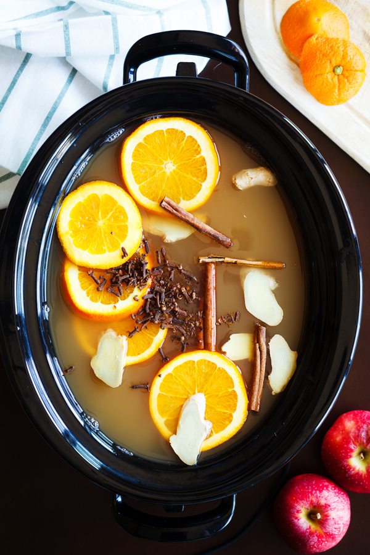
the cinnamon stick at <209, 308> longest visible dimension = 6.8 cm
the pile of cloves at <156, 293> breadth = 7.0 cm
the ginger slice at <191, 430> longest dimension = 5.6 cm
the orange slice at <205, 382> width estimate = 7.6 cm
